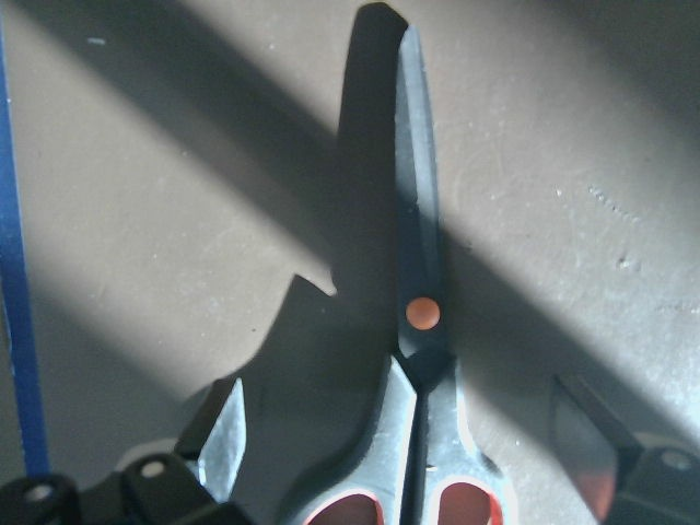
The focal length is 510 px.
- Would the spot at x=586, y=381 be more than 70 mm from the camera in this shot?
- Yes.
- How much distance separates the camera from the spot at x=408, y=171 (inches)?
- 6 in.
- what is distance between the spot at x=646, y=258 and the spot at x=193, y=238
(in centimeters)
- 14 cm.
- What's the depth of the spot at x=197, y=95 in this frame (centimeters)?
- 15 cm.
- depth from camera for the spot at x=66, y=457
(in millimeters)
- 182 mm.
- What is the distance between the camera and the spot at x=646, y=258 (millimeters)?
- 148 mm.
